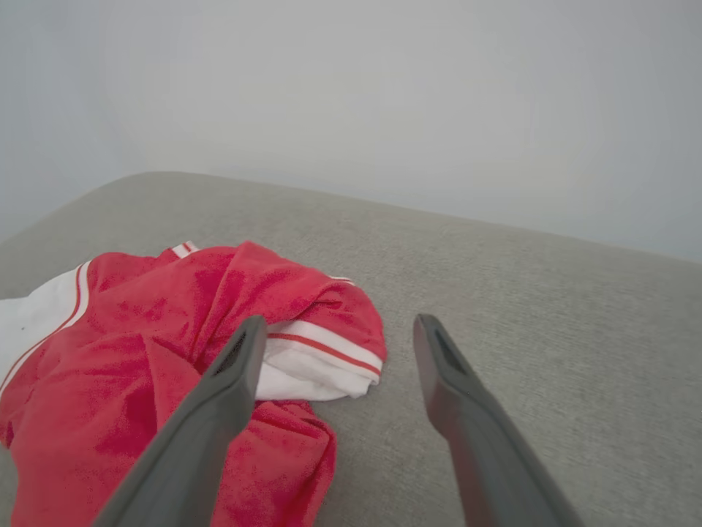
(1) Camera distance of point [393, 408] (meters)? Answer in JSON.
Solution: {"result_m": 0.209}
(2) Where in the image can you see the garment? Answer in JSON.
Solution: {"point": [157, 330]}
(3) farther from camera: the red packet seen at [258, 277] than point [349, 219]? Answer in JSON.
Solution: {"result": null}
